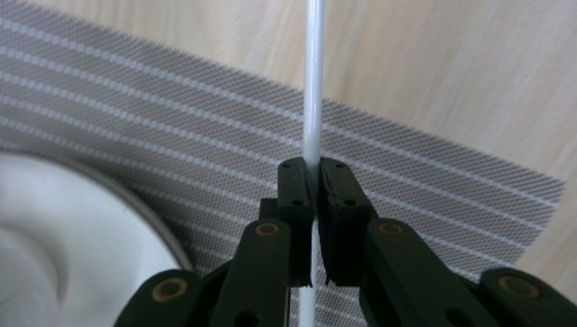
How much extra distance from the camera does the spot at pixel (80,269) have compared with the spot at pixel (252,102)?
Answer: 2.9 centimetres
